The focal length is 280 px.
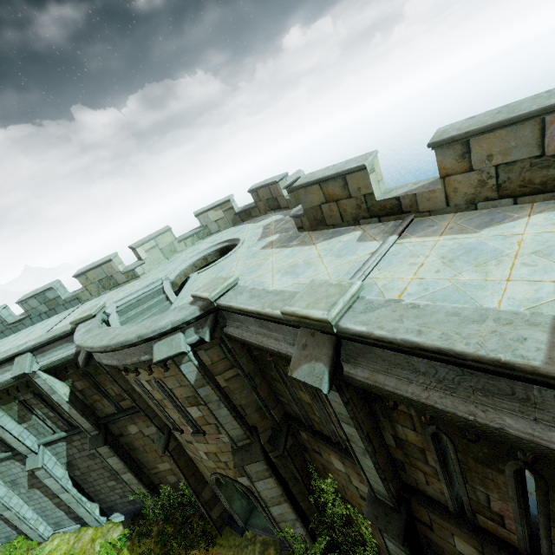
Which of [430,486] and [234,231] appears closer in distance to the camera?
[430,486]

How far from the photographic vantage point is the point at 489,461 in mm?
3703

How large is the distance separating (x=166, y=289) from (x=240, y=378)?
5.18 metres

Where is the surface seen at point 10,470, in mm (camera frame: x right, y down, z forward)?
(-13310, 9631, 13852)

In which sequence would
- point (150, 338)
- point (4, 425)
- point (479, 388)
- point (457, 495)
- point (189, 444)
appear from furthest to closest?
point (4, 425), point (189, 444), point (150, 338), point (457, 495), point (479, 388)

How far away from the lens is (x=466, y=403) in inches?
122

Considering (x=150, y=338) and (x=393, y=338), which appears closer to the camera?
(x=393, y=338)

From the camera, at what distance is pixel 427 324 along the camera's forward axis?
10.3 feet

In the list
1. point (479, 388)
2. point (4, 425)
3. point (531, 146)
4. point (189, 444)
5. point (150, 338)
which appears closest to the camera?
point (479, 388)

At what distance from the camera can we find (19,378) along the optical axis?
1116cm

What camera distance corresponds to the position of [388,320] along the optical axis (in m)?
3.47

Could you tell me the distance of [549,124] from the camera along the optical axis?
160 inches

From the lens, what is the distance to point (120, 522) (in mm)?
14422

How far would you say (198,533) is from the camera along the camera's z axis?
12.3 m

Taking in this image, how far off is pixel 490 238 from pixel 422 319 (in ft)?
7.42

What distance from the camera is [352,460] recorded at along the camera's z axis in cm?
657

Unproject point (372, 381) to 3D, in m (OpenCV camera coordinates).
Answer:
(1.34, 1.48, 3.92)

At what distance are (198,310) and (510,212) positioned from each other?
6425 mm

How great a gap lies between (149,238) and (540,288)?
14599 mm

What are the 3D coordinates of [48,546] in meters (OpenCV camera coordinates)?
(-11.96, 14.09, 14.52)

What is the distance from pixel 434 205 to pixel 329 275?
266 centimetres

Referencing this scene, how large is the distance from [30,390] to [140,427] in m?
4.82

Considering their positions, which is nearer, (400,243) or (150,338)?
(400,243)
